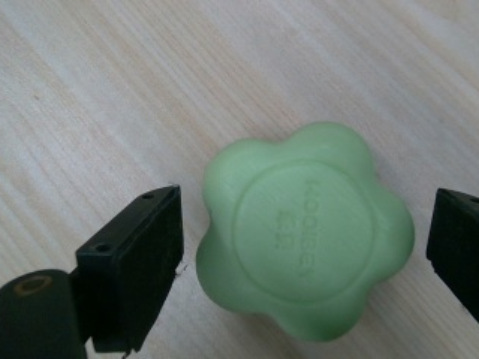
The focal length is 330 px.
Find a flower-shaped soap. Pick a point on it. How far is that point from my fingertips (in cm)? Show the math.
Where the fingertips would meet: at (299, 198), depth ≈ 11.2 cm
Flower-shaped soap: at (307, 238), depth ≈ 9.1 cm
Forward = object depth - fingertip depth = 9.1 - 11.2 = -2.1 cm
Right of the fingertips ≈ 0.1 cm
Down from the fingertips ≈ 1.0 cm
Straight-line distance = √(forward² + right² + down²) = √((-2.1)² + 0.1² + 1.0²) = 2.3 cm
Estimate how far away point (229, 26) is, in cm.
12.6
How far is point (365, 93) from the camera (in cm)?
12.7
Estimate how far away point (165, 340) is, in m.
0.123
